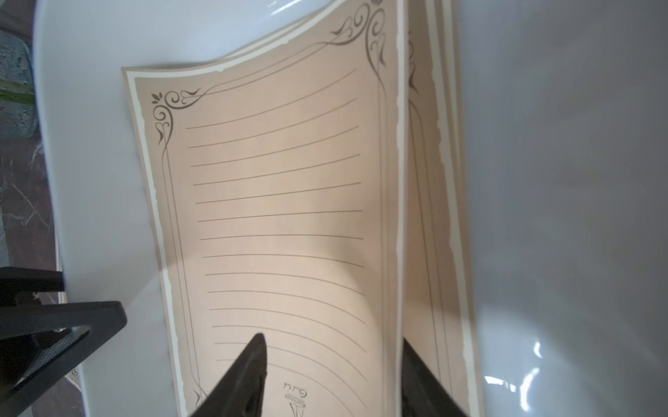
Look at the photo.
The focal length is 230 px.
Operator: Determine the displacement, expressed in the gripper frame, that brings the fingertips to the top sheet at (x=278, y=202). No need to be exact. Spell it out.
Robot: Twenty-nine millimetres left, thirty millimetres up, sixty-four millimetres forward.
